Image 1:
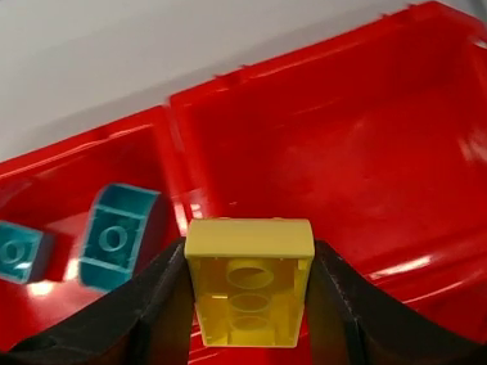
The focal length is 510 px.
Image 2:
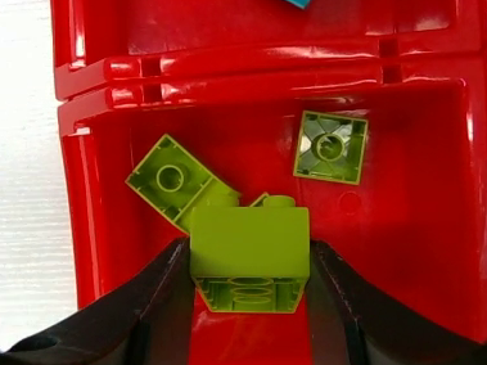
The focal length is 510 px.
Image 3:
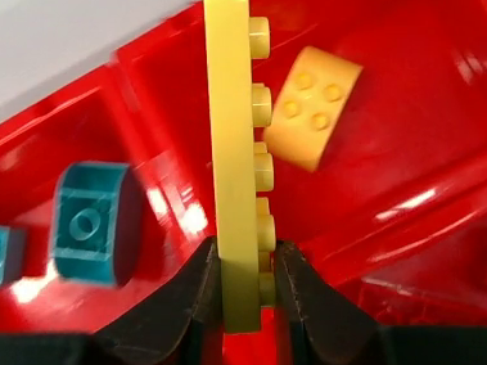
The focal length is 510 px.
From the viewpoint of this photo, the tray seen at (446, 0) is 252 mm away.
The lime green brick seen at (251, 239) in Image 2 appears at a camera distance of 134 mm.
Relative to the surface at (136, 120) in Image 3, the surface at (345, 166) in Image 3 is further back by 59 mm.
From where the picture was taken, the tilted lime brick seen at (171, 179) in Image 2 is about 245 mm away.
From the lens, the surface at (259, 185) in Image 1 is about 313 mm away.
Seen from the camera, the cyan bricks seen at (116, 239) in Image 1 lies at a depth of 282 mm.
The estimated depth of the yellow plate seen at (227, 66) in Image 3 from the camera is 111 mm.
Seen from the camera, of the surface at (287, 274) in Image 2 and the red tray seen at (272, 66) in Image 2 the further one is the red tray seen at (272, 66) in Image 2.
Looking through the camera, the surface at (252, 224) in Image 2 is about 136 mm away.
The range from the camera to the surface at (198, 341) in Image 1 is 227 mm.
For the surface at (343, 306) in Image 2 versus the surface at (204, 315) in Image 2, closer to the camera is the surface at (343, 306) in Image 2.
